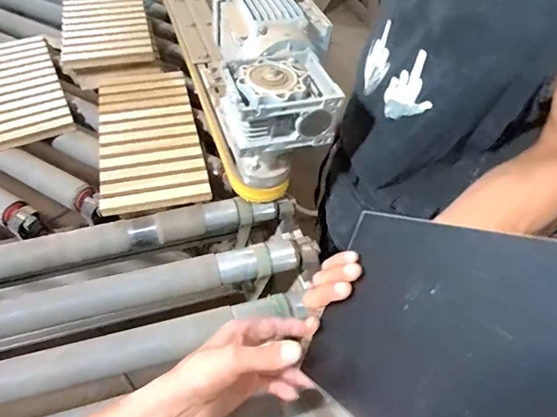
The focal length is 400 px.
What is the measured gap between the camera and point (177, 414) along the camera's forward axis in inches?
14.29

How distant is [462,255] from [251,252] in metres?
0.35

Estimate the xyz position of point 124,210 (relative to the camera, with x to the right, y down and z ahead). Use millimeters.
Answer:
(-253, 2, 633)

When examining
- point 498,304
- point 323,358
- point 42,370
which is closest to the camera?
point 498,304

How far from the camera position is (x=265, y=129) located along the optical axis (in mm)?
541

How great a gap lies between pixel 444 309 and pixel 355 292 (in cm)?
9.6

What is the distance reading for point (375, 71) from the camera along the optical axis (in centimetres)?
63.9

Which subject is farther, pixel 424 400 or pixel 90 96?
pixel 90 96

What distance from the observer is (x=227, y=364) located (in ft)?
1.21

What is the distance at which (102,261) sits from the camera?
0.63 metres

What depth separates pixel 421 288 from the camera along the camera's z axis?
359 mm

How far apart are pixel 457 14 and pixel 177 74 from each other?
586 millimetres

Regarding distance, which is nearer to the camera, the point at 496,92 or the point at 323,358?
the point at 323,358

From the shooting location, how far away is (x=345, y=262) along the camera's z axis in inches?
16.88

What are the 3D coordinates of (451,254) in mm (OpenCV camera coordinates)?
(140, 37, 348)

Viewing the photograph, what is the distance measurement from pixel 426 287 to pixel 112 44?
0.81 meters

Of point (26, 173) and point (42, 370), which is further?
point (26, 173)

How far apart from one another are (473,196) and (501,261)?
198mm

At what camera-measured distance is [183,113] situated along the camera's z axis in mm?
775

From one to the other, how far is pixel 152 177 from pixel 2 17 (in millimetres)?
917

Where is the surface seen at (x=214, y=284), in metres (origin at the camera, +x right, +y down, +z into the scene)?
(-0.101, 0.117, 0.618)

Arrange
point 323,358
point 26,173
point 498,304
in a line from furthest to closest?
point 26,173, point 323,358, point 498,304

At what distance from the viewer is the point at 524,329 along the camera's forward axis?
28.9cm
